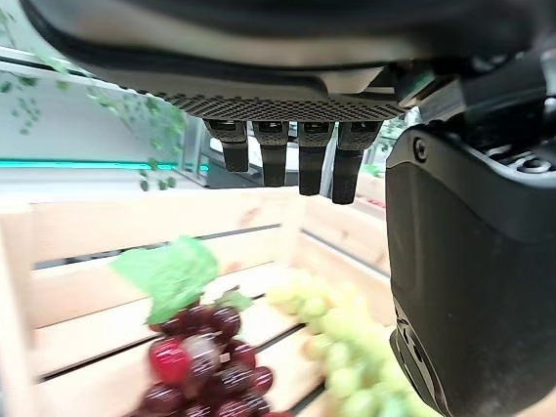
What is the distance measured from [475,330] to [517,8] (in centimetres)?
6.1

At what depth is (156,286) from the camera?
0.713 feet

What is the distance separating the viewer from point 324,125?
0.414 feet

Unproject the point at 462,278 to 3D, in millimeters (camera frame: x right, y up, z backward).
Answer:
(39, -15, -62)

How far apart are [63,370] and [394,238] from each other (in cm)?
26.1

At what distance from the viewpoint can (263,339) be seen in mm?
289

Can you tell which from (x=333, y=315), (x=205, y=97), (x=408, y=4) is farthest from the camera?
(x=333, y=315)

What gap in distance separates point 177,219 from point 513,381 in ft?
1.091

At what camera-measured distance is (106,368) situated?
0.756 ft

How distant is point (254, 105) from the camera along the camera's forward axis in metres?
0.075

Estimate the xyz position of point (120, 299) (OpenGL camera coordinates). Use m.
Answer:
(-0.156, -0.091, -0.304)

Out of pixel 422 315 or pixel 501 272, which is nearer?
pixel 501 272

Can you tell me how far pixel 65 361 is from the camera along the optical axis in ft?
0.759

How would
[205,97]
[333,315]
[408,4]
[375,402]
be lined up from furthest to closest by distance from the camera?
[333,315], [375,402], [205,97], [408,4]

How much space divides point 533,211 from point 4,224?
324 mm

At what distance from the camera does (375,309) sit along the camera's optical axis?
358 mm

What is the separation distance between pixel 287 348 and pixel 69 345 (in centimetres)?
18.1

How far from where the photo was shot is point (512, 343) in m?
0.061

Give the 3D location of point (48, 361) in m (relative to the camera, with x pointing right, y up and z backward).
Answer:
(-0.172, -0.115, -0.229)

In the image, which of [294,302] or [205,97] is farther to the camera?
[294,302]

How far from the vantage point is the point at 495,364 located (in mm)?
65

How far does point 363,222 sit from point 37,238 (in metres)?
0.339

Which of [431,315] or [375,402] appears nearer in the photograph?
[431,315]
